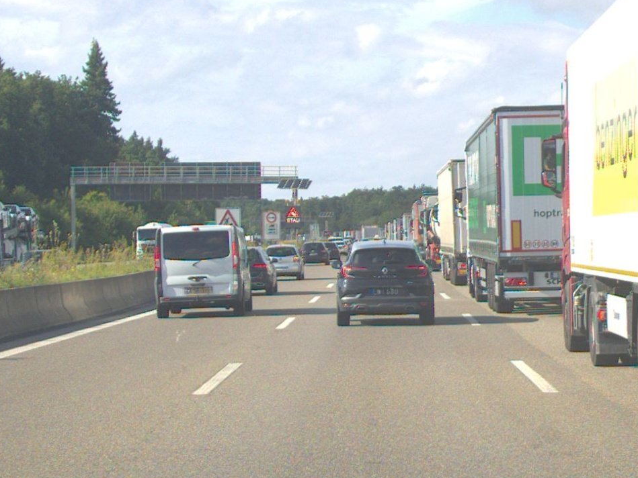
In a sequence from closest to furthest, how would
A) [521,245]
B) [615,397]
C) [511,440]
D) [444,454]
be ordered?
[444,454] < [511,440] < [615,397] < [521,245]

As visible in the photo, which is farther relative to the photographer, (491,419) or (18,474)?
(491,419)

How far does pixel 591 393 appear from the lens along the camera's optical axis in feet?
74.7

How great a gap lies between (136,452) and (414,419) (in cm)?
332

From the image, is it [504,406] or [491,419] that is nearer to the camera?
[491,419]

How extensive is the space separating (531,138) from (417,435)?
87.0 ft

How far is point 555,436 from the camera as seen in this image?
17.8m

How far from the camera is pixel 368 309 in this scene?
4140cm

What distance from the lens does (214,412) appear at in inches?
803

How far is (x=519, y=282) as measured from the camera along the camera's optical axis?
45055 mm

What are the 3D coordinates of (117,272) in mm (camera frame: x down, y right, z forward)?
(818, -4844, 55831)

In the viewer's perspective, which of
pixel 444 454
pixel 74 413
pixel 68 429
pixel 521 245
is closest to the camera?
pixel 444 454

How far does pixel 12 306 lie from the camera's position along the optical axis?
134 ft

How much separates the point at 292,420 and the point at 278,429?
31.1 inches

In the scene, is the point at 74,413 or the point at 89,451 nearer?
the point at 89,451

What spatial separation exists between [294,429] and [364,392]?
458 cm

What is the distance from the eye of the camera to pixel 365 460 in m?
15.9

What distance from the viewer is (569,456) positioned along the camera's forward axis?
1620 cm

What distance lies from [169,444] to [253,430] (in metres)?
1.34

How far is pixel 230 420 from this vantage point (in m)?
19.6

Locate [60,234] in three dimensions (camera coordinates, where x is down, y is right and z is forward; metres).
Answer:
(-0.09, -6.10, 54.75)

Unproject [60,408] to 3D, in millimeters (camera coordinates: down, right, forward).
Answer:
(1548, -2374, 21269)

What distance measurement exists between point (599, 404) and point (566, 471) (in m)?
6.19
